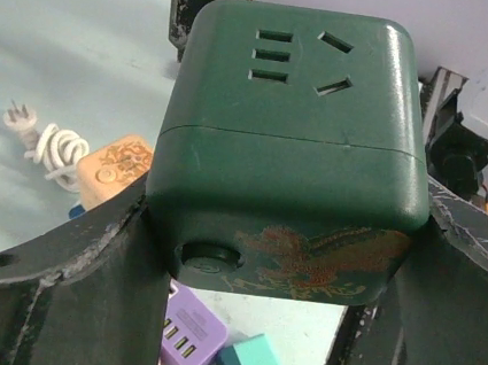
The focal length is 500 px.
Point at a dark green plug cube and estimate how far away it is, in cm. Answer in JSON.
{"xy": [286, 183], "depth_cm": 9.4}
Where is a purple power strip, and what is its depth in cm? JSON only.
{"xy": [195, 332], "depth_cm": 42.1}
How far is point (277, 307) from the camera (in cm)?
48.6
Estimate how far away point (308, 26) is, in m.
0.119
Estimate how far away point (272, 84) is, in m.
0.108
